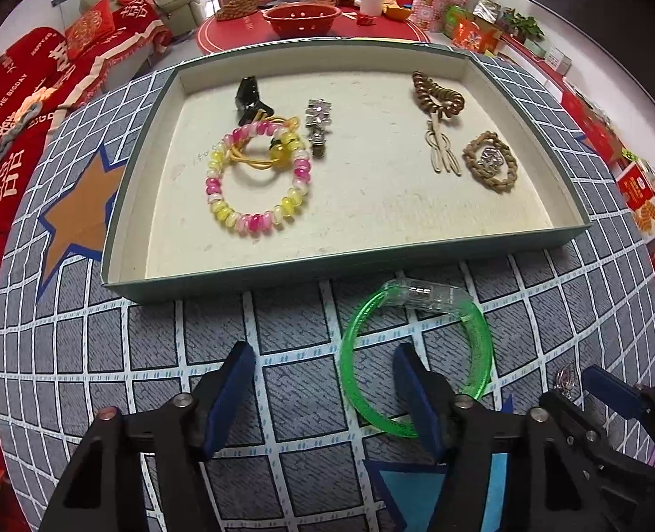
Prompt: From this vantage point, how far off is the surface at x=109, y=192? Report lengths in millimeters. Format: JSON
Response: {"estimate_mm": 157}

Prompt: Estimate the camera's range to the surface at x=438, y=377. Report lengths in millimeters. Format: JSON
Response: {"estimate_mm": 88}

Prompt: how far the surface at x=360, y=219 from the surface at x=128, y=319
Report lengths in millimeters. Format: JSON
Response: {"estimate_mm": 142}

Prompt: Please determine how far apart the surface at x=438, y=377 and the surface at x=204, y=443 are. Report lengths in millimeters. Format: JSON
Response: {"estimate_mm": 81}

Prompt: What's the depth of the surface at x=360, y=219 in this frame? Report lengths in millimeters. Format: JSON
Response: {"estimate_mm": 144}

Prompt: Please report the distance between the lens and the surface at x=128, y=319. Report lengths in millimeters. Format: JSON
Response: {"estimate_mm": 122}

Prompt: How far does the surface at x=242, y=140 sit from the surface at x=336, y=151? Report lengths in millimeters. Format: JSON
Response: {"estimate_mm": 59}

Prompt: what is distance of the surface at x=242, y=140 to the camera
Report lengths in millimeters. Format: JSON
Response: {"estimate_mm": 152}

